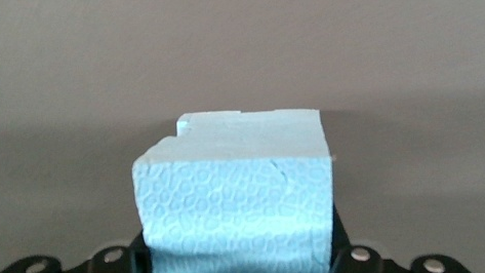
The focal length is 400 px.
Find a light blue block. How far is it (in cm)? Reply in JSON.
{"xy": [235, 190], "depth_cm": 10.7}
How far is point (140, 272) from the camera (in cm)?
12.0
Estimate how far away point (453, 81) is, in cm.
19.6
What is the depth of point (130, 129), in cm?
20.3
